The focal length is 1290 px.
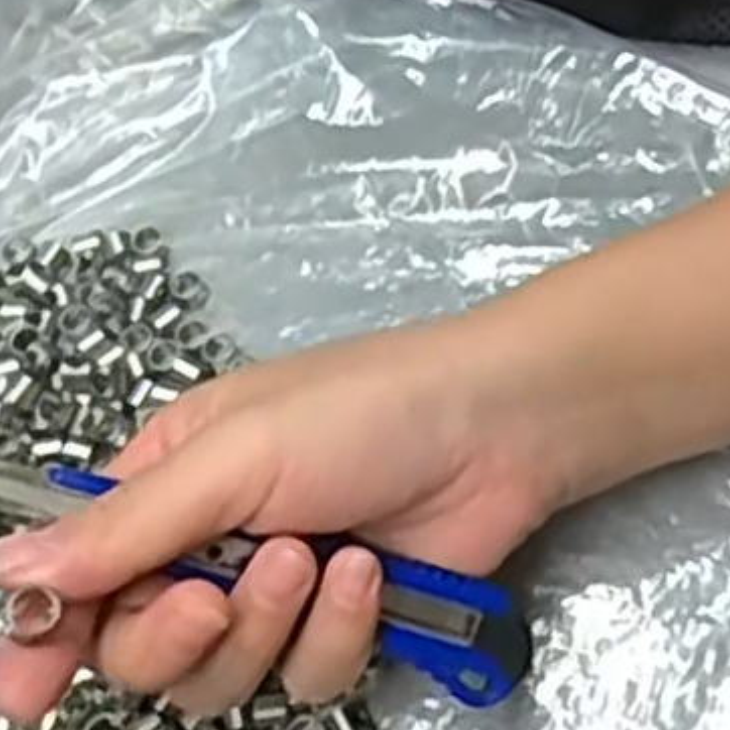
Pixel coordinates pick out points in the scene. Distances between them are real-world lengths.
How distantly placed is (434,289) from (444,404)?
11.4 cm

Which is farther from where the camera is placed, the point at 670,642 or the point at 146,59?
the point at 146,59

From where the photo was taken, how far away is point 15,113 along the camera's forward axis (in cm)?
43.0

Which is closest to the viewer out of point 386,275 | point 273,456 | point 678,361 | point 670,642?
point 273,456

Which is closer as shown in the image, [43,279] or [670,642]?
[670,642]

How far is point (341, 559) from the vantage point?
285mm

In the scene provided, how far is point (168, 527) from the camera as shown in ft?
0.90

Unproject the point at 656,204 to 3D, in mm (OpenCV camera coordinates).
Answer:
(91, -50, 394)

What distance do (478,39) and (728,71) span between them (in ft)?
0.27

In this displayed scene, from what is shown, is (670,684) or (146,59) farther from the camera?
(146,59)

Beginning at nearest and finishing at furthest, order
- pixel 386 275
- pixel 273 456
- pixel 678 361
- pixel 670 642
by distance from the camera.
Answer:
1. pixel 273 456
2. pixel 678 361
3. pixel 670 642
4. pixel 386 275

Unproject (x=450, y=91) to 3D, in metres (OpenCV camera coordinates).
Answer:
(0.028, -0.088, 0.410)

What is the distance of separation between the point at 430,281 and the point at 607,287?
9.7 cm

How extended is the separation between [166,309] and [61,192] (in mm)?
61

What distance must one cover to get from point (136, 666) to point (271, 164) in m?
0.19

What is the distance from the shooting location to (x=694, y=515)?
1.153 feet

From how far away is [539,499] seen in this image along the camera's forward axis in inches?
11.94

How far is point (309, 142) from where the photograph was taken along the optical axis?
41.1 centimetres

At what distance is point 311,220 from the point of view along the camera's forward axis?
41.1 cm

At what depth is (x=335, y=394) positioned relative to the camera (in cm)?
27.9

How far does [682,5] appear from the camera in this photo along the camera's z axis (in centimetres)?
40.0

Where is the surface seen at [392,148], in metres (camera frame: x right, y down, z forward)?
(0.009, -0.069, 0.407)

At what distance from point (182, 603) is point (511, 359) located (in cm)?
8.7
